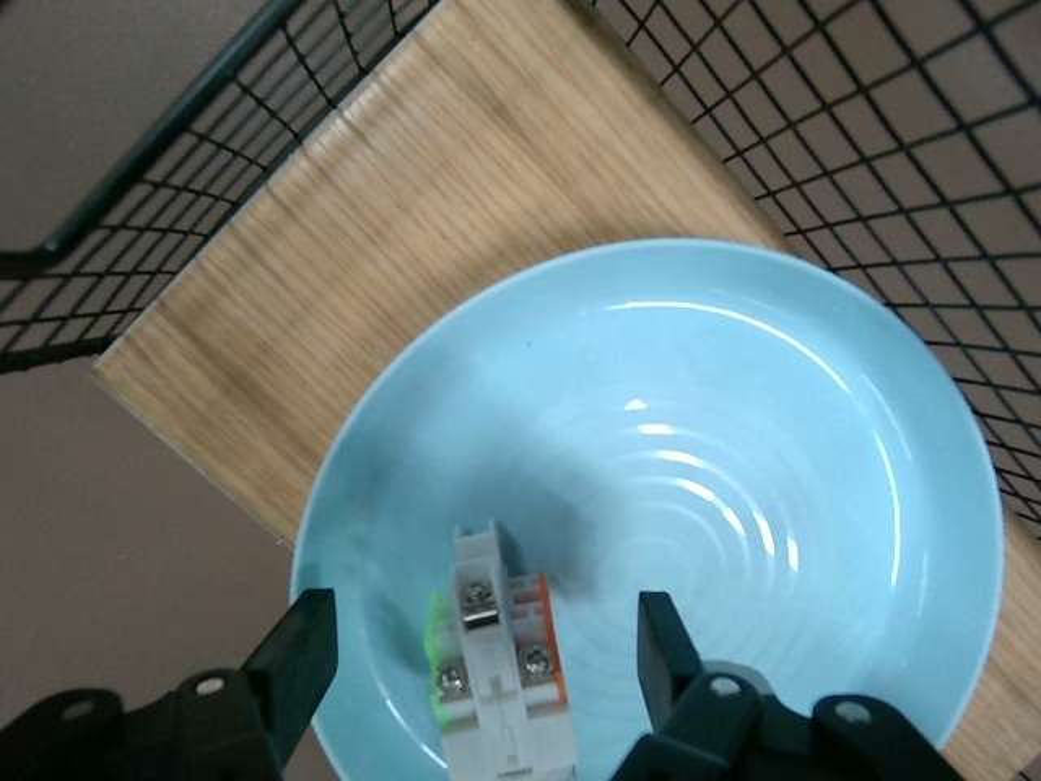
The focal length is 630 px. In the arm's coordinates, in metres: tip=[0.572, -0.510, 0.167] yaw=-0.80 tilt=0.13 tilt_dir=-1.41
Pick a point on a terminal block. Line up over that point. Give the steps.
Terminal block: at (496, 667)
Spot straight below the gripper: (486, 635)
Gap right in the picture ≈ 0.001 m
Gap up in the picture ≈ 0.007 m (measured in the arm's xy plane; from this camera angle, the point appears below the landing spot)
Picture right, in the arm's axes = (cos(yaw), sin(yaw)) = (cos(-0.80), sin(-0.80)) = (0.697, -0.717)
Picture up, in the arm's axes = (-sin(yaw), cos(yaw)) = (0.717, 0.697)
Move = gap right × picture right + gap up × picture up = 0.001 × (0.697, -0.717) + 0.007 × (0.717, 0.697) = (0.006, 0.004) m
Target = tip + move = (0.572, -0.510) + (0.006, 0.004) = (0.578, -0.506) m
Distance to move = √(0.006² + 0.004²) = 0.007 m
Lined up before moving (within 0.02 m)? 0.007 < 0.02, so yes
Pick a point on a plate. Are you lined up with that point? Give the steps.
Plate: at (732, 458)
Spot straight below the gripper: (486, 635)
Gap right in the picture ≈ 0.068 m
Gap up in the picture ≈ 0.043 m
Picture right, in the arm's axes = (cos(yaw), sin(yaw)) = (cos(-0.80), sin(-0.80)) = (0.697, -0.717)
Picture up, in the arm's axes = (-sin(yaw), cos(yaw)) = (0.717, 0.697)
Move = gap right × picture right + gap up × picture up = 0.068 × (0.697, -0.717) + 0.043 × (0.717, 0.697) = (0.078, -0.019) m
Target = tip + move = (0.572, -0.510) + (0.078, -0.019) = (0.650, -0.529) m
Distance to move = √(0.078² + (-0.019)²) = 0.080 m
Lined up (within 0.02 m)? 0.080 ≥ 0.02, so no
